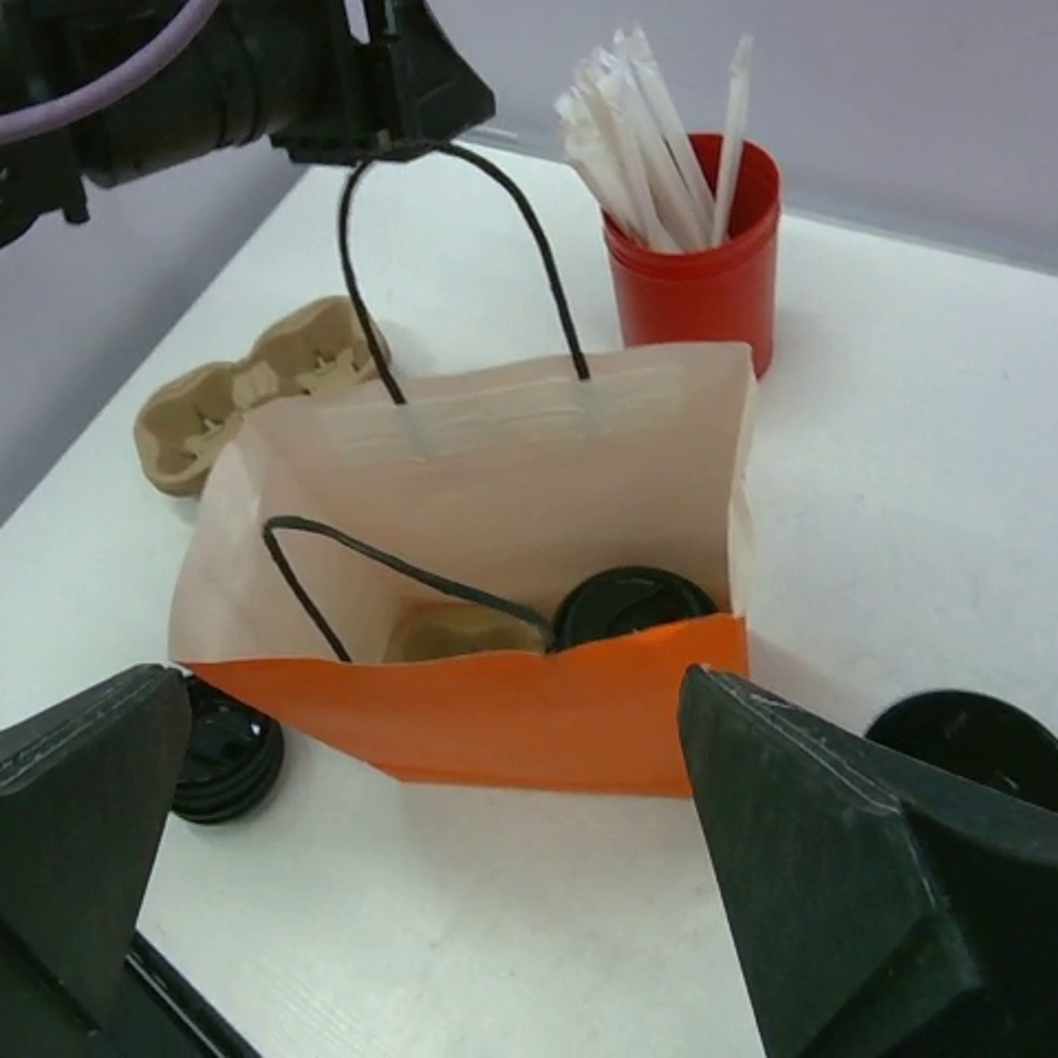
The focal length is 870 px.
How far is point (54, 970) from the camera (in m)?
0.094
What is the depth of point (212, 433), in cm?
72.2
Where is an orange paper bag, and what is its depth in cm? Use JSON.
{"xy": [494, 486], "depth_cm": 41.2}
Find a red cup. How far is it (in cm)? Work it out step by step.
Position in the image: (706, 296)
Edge pixels: (609, 252), (774, 262)
Size in the image = sqrt((774 - 609)**2 + (262 - 252)**2) = 165 px
Real size ~ 10.1 cm
Distance from the camera = focal length * real size / size in the image = 870 * 10.1 / 165 = 53.3 cm
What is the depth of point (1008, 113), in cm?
55.1
